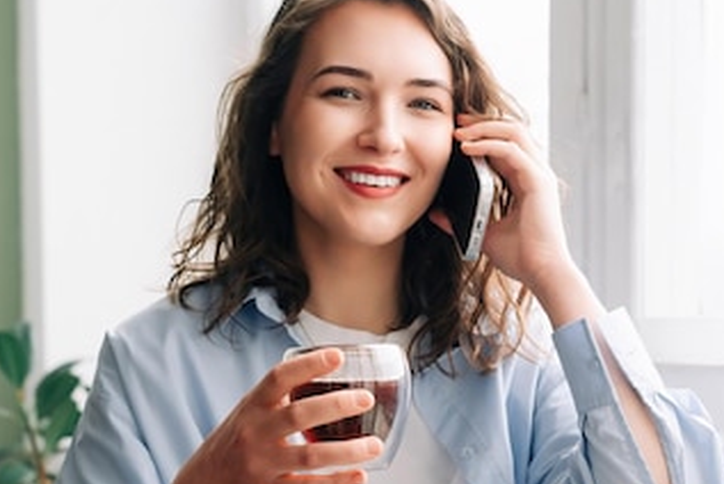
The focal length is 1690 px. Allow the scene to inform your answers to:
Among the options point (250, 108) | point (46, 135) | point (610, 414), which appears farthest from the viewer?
point (46, 135)

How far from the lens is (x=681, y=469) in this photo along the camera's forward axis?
1.47 metres

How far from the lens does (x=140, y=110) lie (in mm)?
3044

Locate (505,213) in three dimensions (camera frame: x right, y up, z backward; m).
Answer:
(0.14, 0.03, -1.71)

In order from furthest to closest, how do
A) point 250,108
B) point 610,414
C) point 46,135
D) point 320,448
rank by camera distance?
point 46,135, point 250,108, point 610,414, point 320,448

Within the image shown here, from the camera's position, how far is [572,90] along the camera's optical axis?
2088 millimetres

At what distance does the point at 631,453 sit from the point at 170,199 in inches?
67.3

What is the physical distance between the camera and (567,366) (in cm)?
152

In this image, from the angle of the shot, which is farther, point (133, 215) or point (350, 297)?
point (133, 215)

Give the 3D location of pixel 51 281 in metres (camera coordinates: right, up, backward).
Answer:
(-0.54, -0.07, -2.94)

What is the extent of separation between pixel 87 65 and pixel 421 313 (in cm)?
142

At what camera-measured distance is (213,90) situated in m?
3.11

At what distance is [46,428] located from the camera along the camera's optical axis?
8.76 feet

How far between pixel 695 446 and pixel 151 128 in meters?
1.74

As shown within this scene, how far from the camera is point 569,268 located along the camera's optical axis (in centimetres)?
159

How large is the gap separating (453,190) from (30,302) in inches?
58.0

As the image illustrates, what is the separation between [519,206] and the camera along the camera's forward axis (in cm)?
166

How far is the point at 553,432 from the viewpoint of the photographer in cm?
169

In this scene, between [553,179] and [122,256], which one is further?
[122,256]

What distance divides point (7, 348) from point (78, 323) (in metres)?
0.31

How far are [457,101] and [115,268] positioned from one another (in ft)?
4.57

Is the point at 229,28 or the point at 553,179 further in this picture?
the point at 229,28

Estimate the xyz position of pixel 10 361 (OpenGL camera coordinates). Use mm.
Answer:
(-557, -190, -2676)
